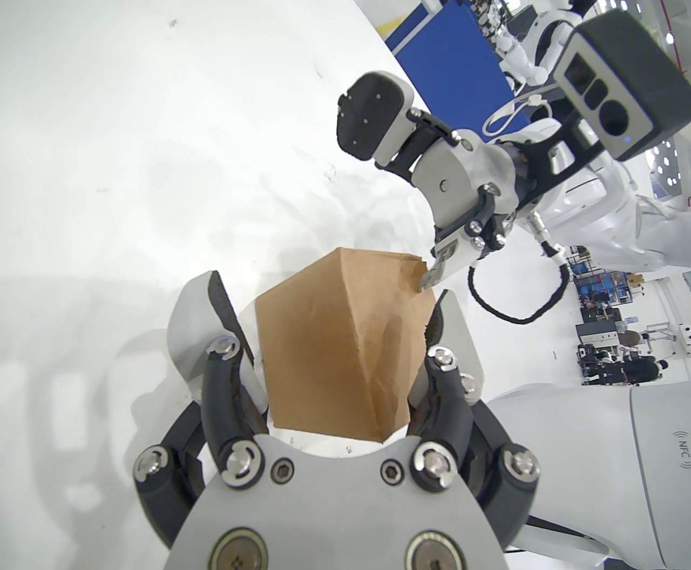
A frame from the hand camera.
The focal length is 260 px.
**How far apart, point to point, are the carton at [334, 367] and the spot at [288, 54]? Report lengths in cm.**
roughly 32.5cm

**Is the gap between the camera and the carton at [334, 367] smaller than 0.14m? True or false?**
true

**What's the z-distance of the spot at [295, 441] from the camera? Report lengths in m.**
roughly 0.159m

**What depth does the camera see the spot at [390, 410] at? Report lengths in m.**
roughly 0.108m

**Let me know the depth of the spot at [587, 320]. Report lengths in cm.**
roughly 542.6cm

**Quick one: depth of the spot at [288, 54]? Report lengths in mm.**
roughly 261mm

